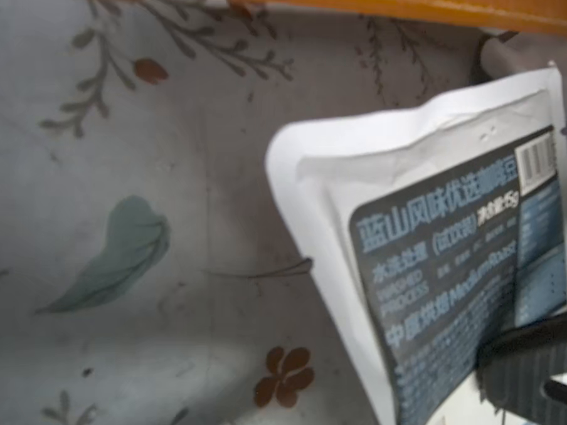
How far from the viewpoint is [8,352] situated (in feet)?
0.317

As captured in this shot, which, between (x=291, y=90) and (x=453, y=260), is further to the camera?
(x=291, y=90)

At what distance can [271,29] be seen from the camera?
115 millimetres

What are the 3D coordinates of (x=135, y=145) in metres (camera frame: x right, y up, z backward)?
(-0.030, 0.013, -0.104)

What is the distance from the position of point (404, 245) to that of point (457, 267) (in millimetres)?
18

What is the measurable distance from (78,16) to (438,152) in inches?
3.10

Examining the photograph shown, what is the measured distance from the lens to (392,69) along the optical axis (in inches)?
5.07

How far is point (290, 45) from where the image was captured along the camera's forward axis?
117 mm

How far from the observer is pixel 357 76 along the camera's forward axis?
12.4 cm

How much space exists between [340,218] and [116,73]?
56mm

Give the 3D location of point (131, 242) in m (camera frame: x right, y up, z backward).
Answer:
(-0.031, -0.006, -0.104)

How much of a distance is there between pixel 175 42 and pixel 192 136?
2.0cm

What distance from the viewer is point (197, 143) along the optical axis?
0.357 feet

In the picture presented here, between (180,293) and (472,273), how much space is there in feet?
0.233

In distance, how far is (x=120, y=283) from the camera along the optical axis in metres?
0.103

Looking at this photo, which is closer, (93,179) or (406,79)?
(93,179)

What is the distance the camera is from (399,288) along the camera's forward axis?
3.48 inches

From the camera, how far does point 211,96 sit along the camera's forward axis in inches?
4.31

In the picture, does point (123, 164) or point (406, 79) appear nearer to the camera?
point (123, 164)

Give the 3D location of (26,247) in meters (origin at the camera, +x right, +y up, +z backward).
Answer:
(-0.047, -0.007, -0.098)
